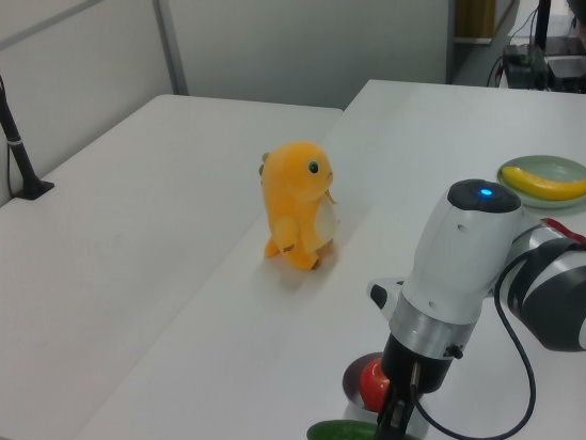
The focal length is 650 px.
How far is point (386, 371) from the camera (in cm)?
71.2
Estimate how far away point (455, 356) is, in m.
0.671
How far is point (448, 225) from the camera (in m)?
0.620
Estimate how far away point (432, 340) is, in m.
0.663
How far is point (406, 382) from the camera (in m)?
0.699
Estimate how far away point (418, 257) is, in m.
0.655
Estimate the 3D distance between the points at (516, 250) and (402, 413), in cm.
21.4
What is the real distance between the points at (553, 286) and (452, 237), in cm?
10.8
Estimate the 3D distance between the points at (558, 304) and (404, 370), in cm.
17.7
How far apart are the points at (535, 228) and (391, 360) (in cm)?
20.7
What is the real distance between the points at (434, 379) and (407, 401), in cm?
3.9
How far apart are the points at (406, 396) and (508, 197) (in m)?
0.241
